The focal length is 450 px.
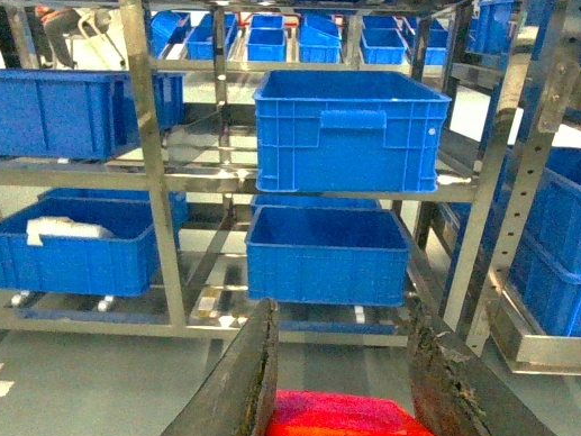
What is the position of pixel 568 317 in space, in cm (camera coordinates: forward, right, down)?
(92.5, 57.6, 20.7)

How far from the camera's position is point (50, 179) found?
35.69 inches

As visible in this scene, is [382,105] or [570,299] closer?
[382,105]

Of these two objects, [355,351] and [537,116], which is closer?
[537,116]

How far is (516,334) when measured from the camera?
3.224ft

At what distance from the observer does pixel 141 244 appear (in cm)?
116.9

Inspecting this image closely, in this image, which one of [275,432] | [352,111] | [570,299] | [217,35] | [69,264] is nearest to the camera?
[275,432]

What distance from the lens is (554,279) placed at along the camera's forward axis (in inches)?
37.05

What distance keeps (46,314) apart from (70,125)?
52.0 centimetres

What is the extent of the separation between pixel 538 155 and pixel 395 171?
314mm

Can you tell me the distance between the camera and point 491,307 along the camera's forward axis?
107.9 cm

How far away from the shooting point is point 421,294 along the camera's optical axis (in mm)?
1259

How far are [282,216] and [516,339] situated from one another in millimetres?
736

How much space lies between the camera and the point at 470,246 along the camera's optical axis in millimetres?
953

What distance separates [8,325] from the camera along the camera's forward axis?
1.148m

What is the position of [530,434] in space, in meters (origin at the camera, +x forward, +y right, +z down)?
(0.065, 0.035, 0.031)

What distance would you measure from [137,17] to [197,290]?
0.771 metres

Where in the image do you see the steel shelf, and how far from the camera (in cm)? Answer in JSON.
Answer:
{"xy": [147, 142], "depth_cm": 86.2}
